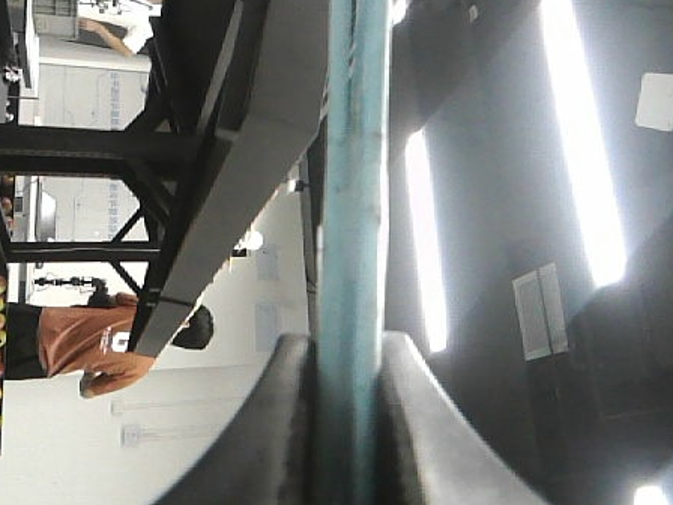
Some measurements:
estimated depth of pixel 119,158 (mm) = 2075
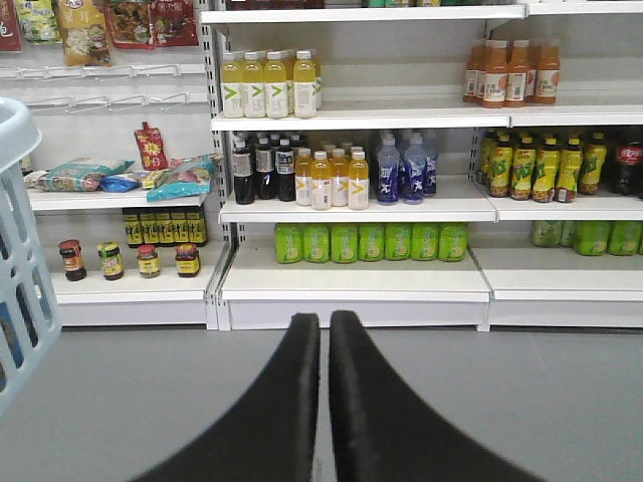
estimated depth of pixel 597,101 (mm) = 1663
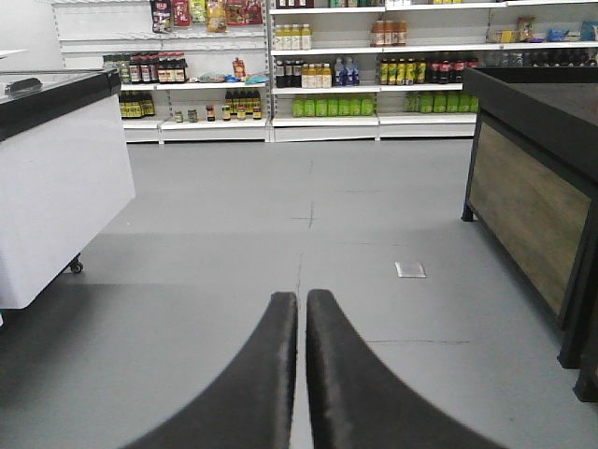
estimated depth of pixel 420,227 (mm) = 2343
